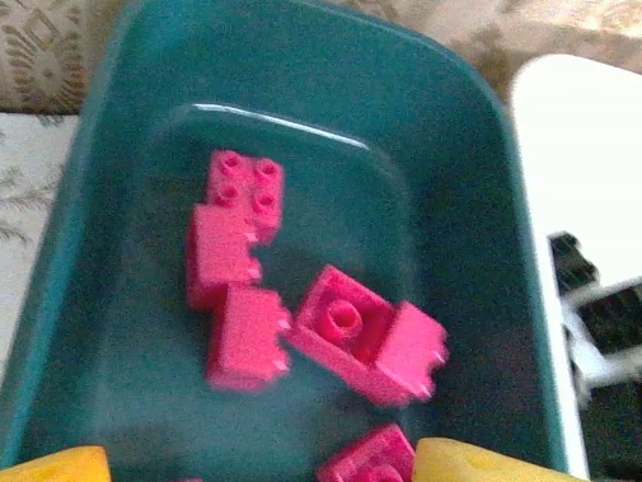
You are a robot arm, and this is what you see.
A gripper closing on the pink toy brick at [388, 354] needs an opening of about four centimetres.
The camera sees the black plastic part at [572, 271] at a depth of twenty-four centimetres.
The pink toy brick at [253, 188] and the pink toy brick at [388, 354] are nine centimetres apart.
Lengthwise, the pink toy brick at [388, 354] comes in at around five centimetres.
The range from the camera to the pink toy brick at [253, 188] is twenty-one centimetres.
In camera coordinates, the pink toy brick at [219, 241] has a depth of nineteen centimetres.
